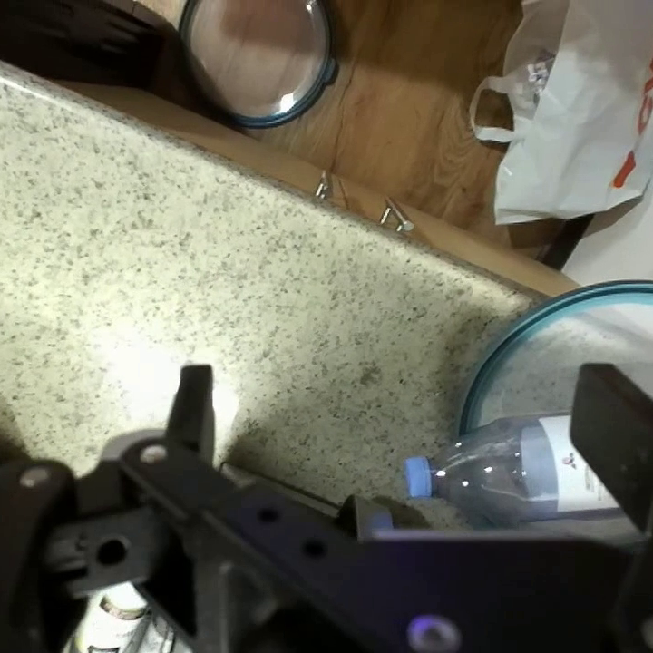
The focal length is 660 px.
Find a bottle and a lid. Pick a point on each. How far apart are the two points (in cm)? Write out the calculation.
Bottle: pixel (513, 474), depth ≈ 51.0 cm
Lid: pixel (256, 42), depth ≈ 128.1 cm
Gap in the image plane ≈ 69.9 cm
Depth gap = 128.1 - 51.0 = 77.1 cm
Total distance = √(gap in the image plane² + depth gap²) = √(69.9² + 77.1²) = 104.1 cm
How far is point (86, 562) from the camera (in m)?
0.112
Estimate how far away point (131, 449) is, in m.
0.115
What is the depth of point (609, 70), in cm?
97.5
